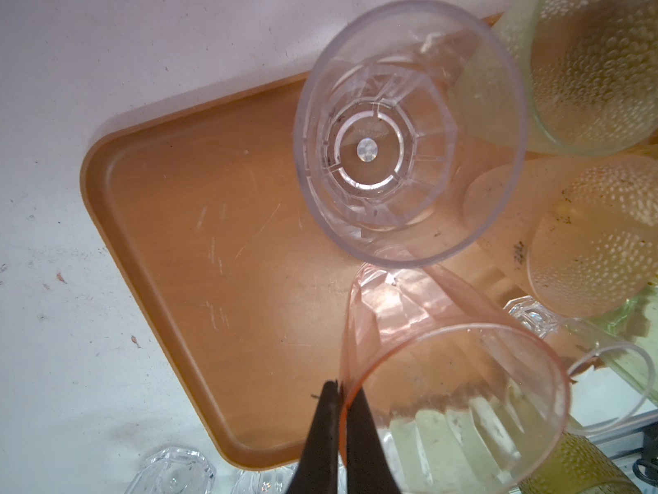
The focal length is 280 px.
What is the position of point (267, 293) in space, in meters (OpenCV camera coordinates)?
(-0.045, 0.032, 0.207)

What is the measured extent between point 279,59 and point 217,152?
64 millimetres

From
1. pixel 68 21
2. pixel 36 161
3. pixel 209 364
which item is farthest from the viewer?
pixel 209 364

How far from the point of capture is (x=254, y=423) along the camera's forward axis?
0.245 m

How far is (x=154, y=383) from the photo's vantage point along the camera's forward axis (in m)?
0.231

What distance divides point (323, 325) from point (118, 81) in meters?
0.196

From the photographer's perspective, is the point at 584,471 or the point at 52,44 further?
the point at 584,471

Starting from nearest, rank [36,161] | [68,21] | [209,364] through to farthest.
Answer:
[68,21], [36,161], [209,364]

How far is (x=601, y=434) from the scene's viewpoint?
0.925 feet

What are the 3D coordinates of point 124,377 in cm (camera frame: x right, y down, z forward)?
(-16.2, 9.6, 22.7)

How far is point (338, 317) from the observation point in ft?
0.709

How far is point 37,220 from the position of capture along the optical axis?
187 mm

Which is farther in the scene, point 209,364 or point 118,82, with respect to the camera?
point 209,364

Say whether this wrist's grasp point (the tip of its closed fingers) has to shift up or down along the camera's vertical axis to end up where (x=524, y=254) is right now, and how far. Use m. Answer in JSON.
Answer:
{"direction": "up", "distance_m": 0.047}

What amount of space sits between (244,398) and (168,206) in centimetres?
15.5

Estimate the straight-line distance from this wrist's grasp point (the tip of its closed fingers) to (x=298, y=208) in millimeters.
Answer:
122

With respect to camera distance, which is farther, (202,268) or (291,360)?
(291,360)

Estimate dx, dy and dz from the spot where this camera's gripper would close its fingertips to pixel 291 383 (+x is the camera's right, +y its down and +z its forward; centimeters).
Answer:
(-3.4, 5.7, 13.9)

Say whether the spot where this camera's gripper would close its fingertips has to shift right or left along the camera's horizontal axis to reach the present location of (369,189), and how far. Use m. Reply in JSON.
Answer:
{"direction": "right", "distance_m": 0.025}

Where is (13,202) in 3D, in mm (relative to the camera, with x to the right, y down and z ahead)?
(-199, -27, 183)

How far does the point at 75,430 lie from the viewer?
0.789ft

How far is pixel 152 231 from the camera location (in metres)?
0.189

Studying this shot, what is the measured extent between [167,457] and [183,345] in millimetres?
108

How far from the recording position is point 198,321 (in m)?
0.211

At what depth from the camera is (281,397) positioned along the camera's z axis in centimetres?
23.8

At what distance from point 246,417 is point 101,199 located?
0.190m

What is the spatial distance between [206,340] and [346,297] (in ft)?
0.368
